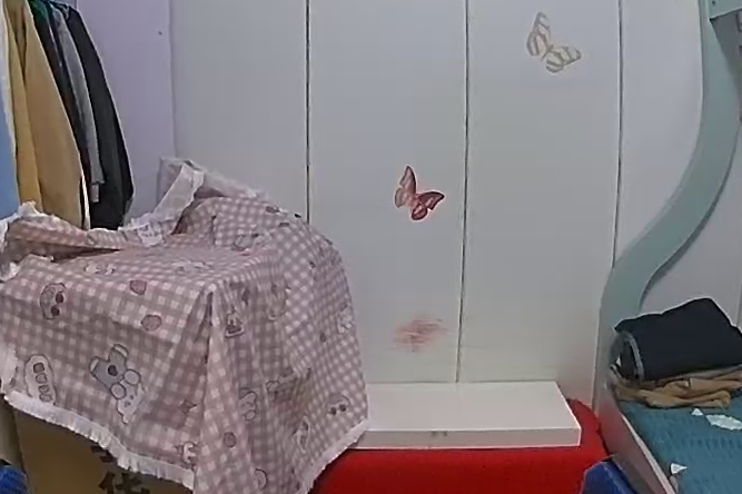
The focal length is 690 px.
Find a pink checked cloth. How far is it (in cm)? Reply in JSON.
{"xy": [193, 336], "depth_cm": 104.8}
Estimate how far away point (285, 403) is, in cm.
130.9
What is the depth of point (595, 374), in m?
1.761
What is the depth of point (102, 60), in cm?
167.4
